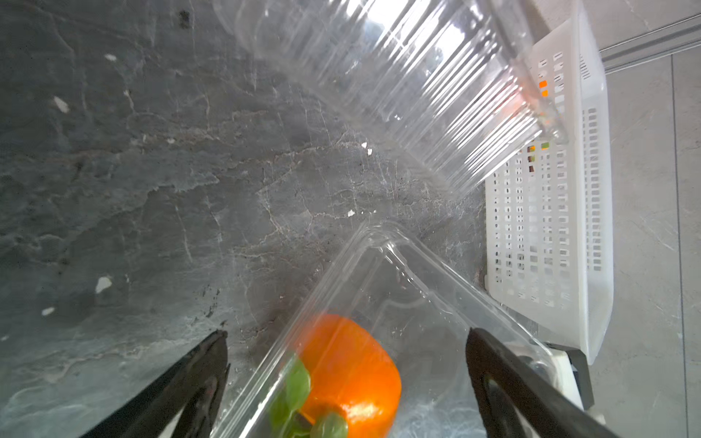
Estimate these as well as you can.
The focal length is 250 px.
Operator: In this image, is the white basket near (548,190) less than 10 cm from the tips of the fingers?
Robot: no
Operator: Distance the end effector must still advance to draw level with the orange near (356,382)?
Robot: 0.011 m or so.
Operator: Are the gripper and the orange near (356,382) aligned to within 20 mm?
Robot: no
